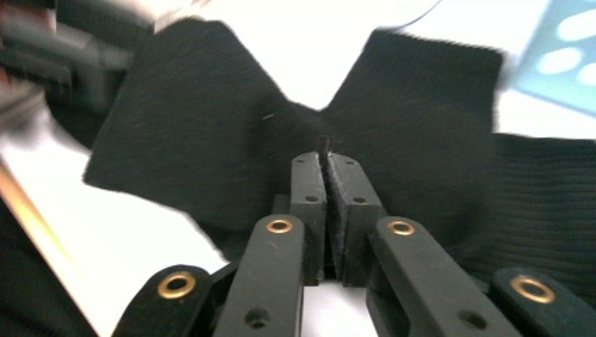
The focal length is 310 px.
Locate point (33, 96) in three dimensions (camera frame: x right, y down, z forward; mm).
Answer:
(-165, -45, 189)

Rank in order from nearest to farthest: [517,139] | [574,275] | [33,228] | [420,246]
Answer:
[420,246] < [574,275] < [517,139] < [33,228]

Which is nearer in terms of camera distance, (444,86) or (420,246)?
(420,246)

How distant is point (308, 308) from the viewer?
10.4 centimetres

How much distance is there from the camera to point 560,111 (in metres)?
0.14

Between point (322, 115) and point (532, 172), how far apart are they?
87 millimetres

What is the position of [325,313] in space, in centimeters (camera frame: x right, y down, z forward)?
(0.9, 4.9, 10.2)

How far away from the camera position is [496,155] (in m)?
0.11

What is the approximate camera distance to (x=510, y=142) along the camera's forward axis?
0.379 ft

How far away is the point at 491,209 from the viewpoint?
0.10 m

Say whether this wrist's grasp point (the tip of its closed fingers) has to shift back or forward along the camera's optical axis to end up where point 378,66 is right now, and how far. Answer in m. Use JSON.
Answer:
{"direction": "forward", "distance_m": 0.048}

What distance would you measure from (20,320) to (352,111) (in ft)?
0.52

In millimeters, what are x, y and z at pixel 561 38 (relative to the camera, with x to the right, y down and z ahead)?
(103, -51, 118)

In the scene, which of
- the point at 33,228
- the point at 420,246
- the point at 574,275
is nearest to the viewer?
the point at 420,246

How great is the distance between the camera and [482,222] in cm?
9.1

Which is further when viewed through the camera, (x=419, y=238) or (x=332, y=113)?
(x=332, y=113)

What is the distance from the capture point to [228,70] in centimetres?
12.5

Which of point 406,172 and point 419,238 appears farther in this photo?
point 406,172

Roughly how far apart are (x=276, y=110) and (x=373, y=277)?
80mm

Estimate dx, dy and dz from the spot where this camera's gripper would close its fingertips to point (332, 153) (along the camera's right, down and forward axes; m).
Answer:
(0.003, -0.012, -0.007)

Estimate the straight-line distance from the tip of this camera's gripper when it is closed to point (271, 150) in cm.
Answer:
2.4

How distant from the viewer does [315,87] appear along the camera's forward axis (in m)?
0.17

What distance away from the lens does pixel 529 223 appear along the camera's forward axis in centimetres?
10.7

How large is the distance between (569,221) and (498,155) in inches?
1.27

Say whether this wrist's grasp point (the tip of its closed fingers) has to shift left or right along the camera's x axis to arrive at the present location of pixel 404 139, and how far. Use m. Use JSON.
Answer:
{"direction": "right", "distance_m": 0.032}

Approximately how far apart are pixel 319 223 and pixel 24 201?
0.15 metres

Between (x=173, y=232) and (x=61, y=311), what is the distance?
0.171 feet
